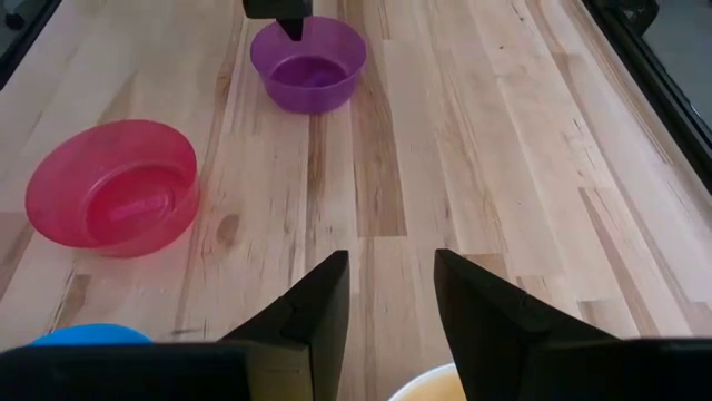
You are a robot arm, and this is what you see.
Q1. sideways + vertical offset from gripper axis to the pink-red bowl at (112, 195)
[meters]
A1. Move 0.230 meters left and 0.047 meters down.

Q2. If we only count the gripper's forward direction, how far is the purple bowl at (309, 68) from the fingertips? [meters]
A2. 0.350 meters along the approach axis.

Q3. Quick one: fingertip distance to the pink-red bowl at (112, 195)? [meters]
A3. Close to 0.307 meters.

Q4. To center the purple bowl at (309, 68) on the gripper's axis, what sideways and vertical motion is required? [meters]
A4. Move 0.074 meters left and 0.055 meters up.

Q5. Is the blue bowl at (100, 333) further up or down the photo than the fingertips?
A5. In the photo, the blue bowl at (100, 333) appears further down.

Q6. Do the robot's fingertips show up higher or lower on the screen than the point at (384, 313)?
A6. In the photo, the robot's fingertips appear higher than the point at (384, 313).

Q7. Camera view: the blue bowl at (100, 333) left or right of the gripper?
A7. Going by the photo, left.

